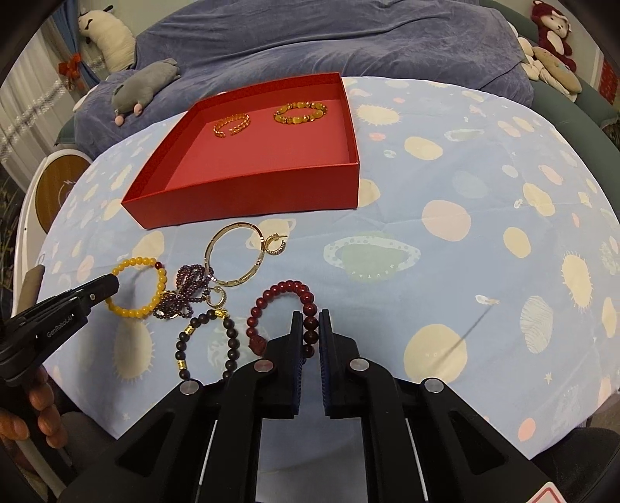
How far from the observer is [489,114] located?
0.273 meters

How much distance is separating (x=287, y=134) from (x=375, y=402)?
30.5 cm

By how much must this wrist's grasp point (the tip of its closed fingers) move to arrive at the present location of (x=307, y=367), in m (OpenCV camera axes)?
(-0.004, 0.035, 0.019)

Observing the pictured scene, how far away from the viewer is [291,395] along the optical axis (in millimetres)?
68

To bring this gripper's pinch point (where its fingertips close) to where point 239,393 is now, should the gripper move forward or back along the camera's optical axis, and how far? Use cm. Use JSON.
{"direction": "back", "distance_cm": 6.5}

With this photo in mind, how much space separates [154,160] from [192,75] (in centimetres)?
107.6

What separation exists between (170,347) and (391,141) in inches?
12.29

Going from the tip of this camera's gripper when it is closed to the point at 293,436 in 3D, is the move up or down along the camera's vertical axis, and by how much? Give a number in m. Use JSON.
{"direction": "down", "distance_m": 0.078}

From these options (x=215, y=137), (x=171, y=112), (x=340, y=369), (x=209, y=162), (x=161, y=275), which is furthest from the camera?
(x=171, y=112)

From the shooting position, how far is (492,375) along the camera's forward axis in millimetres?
119

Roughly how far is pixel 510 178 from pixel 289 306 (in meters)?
0.285

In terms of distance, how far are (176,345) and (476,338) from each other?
0.762 feet

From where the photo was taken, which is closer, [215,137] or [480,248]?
[480,248]

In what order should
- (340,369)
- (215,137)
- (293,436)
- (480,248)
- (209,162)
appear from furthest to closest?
(215,137) → (209,162) → (480,248) → (293,436) → (340,369)

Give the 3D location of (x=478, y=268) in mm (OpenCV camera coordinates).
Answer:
(135, 6, 160)

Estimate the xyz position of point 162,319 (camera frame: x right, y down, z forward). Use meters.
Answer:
(-0.132, 0.053, 0.180)

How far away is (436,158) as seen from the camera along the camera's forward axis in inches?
8.88

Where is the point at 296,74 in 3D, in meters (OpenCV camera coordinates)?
(-0.054, -0.663, 0.669)

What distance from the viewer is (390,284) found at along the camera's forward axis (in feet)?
0.550

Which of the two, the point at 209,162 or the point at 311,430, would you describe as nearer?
the point at 311,430

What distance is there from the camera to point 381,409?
0.057 m

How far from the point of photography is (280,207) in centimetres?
20.5

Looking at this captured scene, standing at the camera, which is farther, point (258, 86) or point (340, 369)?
point (258, 86)

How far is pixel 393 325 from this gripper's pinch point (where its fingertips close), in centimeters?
6.1

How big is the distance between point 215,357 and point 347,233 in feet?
0.468

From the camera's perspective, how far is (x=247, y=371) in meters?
0.075

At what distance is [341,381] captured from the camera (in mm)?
75
